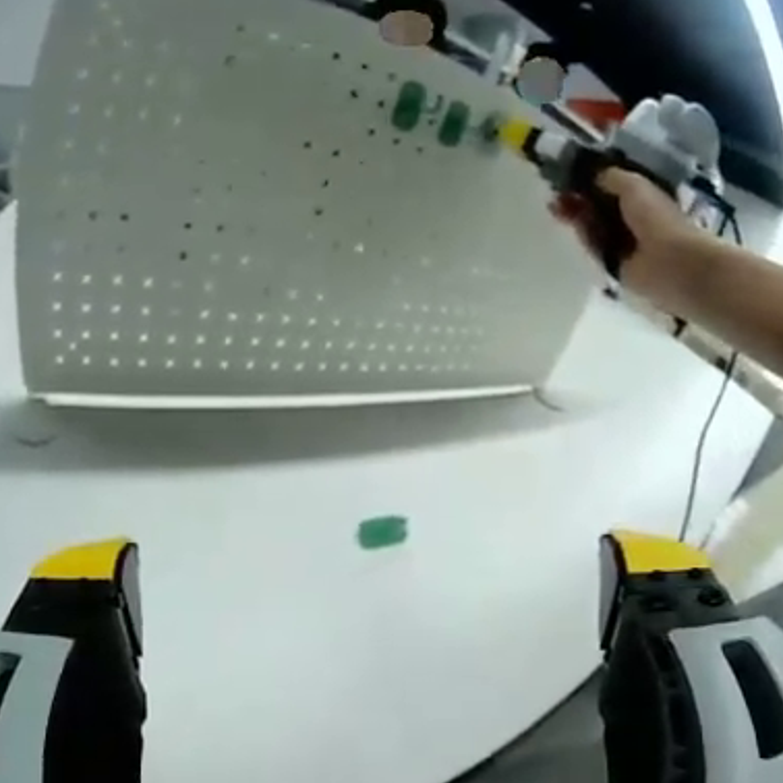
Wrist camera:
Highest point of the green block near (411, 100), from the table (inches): 13.1
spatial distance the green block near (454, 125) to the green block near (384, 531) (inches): 14.2
